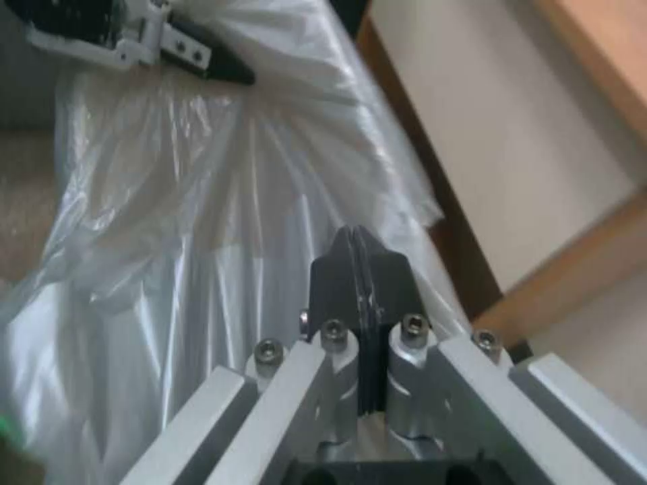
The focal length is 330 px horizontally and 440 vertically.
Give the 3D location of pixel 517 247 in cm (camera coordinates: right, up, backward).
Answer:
(19.8, -0.5, -33.3)

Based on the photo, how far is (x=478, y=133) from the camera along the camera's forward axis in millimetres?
364

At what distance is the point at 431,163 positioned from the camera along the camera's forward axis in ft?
1.444

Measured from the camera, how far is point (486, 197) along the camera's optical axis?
1.183 ft

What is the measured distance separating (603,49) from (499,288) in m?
0.188

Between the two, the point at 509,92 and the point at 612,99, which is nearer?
the point at 612,99

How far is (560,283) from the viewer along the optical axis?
30.4cm

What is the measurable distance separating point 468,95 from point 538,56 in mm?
79

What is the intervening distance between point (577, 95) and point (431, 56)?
0.182 m

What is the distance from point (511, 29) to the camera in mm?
322

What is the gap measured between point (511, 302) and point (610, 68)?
178mm

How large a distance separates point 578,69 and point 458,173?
0.454 ft

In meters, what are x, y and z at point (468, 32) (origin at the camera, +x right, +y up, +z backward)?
(0.163, 0.176, -0.366)

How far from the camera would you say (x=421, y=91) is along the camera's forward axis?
0.435 m

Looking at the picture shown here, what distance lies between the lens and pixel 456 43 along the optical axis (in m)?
0.382

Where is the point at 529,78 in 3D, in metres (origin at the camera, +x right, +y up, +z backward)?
(0.196, 0.117, -0.310)

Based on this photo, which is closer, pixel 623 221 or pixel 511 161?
pixel 623 221

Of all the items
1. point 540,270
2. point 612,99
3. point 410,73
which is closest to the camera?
point 612,99

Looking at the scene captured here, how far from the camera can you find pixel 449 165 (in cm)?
40.3

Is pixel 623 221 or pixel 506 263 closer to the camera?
pixel 623 221

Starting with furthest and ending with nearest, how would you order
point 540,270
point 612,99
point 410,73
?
point 410,73 → point 540,270 → point 612,99

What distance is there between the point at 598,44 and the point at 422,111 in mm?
206

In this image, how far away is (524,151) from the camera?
32.0 cm
